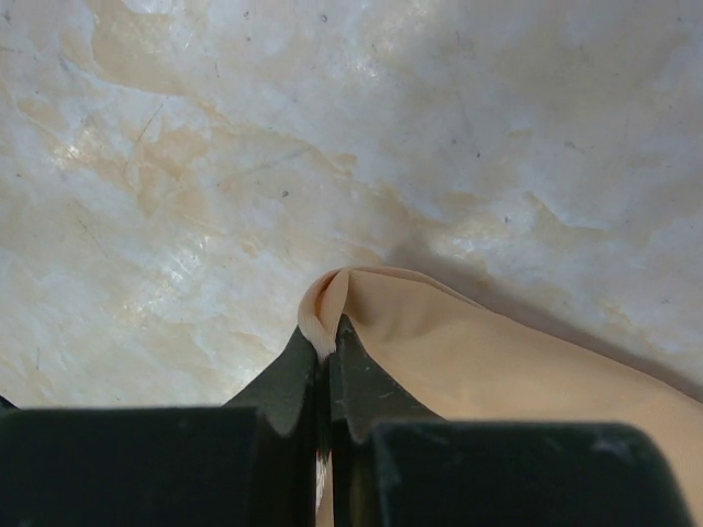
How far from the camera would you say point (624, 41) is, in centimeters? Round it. 12 centimeters
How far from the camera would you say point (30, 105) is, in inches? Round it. 7 inches
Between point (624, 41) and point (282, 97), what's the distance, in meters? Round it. 0.09 meters
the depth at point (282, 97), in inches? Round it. 6 inches
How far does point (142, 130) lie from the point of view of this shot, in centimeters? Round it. 16 centimeters
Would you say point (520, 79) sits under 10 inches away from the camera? yes
